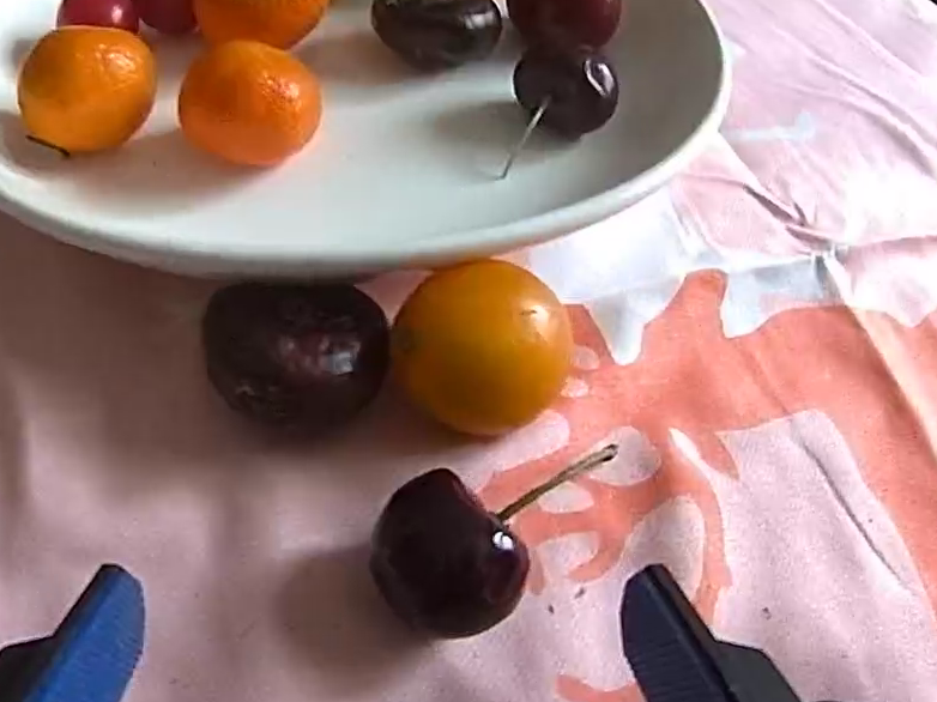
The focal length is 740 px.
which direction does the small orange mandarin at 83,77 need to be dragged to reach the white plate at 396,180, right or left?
Right.
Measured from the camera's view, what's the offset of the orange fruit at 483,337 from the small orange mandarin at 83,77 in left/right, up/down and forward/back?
3.9 inches to the right, 2.8 inches down and 1.2 inches back.
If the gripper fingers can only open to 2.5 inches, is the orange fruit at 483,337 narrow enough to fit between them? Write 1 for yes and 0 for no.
1
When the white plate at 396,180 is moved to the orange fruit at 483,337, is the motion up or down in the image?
Down.
